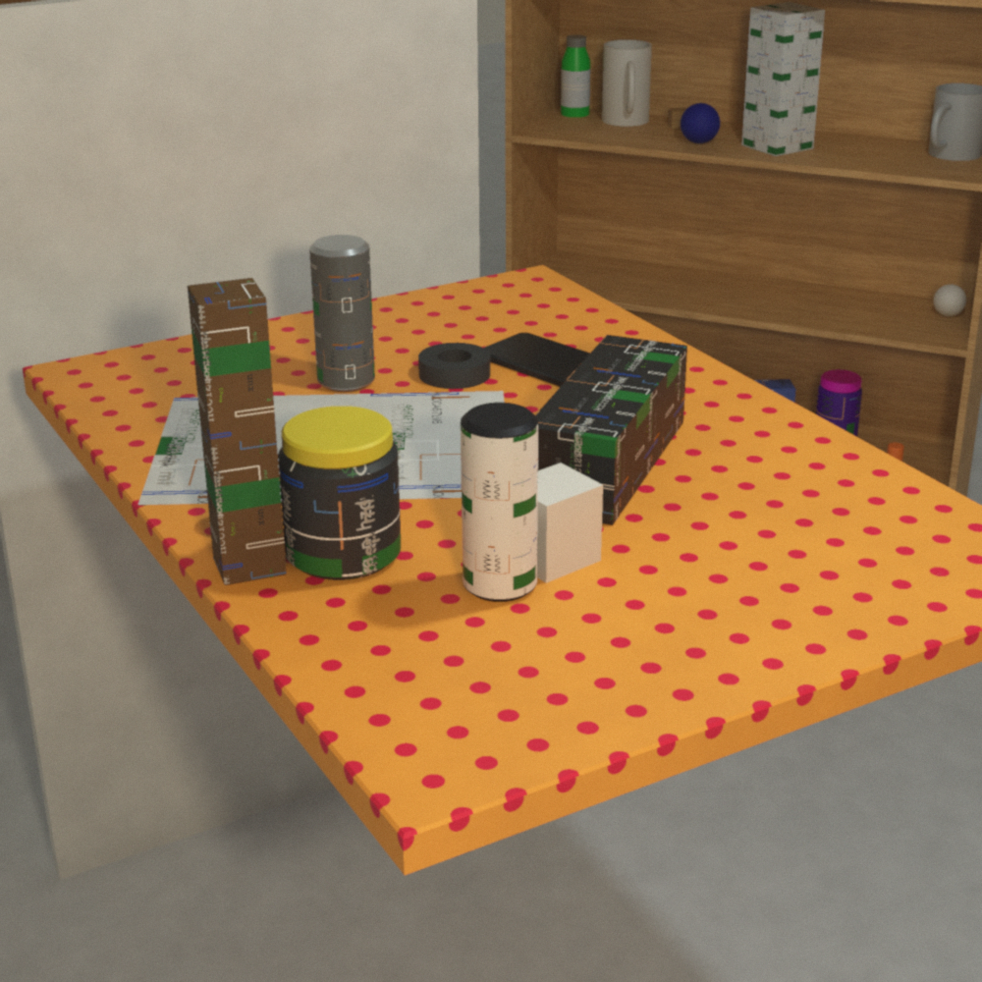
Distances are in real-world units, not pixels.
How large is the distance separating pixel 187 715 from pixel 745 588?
101.9cm

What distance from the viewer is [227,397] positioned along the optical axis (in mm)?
1109

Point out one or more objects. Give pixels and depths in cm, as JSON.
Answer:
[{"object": "box", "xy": [616, 415], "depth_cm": 125.4}]

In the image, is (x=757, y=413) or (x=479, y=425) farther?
(x=757, y=413)

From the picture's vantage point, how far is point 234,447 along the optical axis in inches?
44.37

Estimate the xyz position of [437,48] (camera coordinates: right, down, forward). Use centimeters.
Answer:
(-5.9, -49.0, 180.7)

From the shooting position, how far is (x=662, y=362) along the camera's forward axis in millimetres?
1348

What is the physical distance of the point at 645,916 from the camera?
193.1 cm

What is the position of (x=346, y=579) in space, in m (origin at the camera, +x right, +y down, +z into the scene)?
(-0.105, 0.064, 1.178)

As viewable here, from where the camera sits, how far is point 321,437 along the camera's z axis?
1148 millimetres

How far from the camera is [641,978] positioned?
1840mm

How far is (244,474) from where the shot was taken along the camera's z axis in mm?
1139

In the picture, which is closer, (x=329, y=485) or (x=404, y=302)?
(x=329, y=485)

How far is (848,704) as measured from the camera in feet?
3.524

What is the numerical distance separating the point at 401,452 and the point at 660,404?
0.723ft

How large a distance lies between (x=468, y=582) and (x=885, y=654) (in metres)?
0.289

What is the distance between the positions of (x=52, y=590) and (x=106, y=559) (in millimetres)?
69
